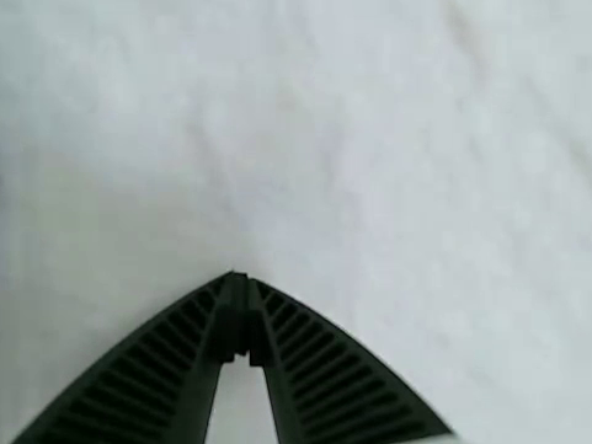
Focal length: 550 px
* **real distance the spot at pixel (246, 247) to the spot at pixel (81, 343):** 4cm.
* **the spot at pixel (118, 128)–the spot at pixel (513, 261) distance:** 9cm.
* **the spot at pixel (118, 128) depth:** 12cm.
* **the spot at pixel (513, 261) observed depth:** 12cm.
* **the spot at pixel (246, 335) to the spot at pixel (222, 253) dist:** 2cm.
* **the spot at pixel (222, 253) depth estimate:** 12cm.
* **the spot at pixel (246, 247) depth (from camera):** 12cm.
